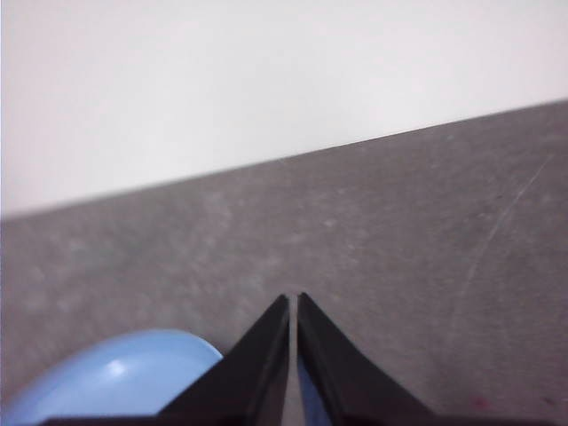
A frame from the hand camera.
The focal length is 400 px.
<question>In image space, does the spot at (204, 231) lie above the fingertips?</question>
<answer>yes</answer>
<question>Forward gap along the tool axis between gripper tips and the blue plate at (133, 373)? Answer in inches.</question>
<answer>6.0 in</answer>
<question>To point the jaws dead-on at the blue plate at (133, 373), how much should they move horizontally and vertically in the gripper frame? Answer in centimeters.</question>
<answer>12.8 cm left, then 16.9 cm down</answer>
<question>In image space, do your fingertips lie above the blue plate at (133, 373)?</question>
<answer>yes</answer>
